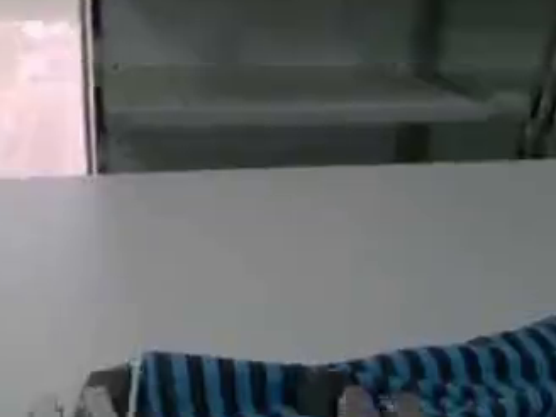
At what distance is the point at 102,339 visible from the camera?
13.34 inches

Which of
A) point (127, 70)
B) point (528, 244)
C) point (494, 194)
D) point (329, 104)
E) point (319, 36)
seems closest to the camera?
point (528, 244)

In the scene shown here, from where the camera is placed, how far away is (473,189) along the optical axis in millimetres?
665

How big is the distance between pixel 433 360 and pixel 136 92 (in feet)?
3.408

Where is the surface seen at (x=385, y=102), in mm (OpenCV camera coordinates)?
(234, -237, 1337)

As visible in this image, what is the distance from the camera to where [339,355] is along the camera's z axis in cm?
35.7

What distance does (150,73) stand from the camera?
1.390 metres

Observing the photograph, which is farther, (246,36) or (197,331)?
(246,36)

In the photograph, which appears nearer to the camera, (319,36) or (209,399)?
(209,399)

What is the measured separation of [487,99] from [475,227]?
96.7 cm

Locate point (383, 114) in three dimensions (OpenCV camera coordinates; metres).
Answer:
(0.228, -0.207, 1.316)

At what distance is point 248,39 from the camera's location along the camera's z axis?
1511mm

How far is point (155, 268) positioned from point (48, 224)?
0.409ft

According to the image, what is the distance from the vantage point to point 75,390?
293mm

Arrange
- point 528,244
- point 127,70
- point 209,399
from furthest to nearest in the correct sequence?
point 127,70 → point 528,244 → point 209,399

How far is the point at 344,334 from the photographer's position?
37.8 centimetres

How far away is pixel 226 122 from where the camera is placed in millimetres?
1183

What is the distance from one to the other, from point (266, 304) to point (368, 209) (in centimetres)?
21.3

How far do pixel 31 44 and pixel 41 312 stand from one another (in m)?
1.367

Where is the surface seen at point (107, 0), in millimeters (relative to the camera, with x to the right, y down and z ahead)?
(-420, -510, 1353)

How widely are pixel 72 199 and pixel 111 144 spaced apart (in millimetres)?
981

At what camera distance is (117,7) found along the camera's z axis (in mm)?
1367
